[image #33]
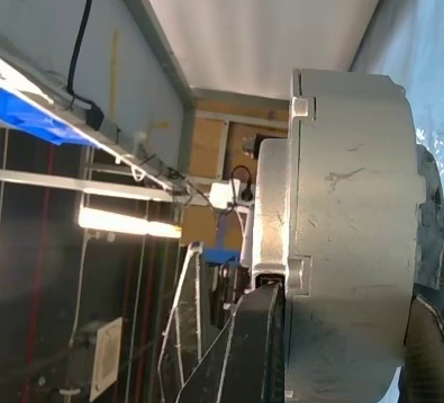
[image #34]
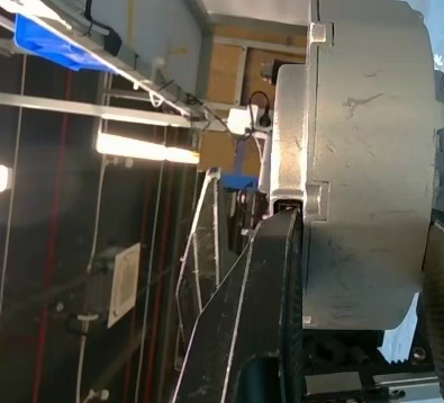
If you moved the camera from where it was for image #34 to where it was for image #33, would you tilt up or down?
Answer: Up.
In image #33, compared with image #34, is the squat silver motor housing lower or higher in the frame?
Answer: Lower.
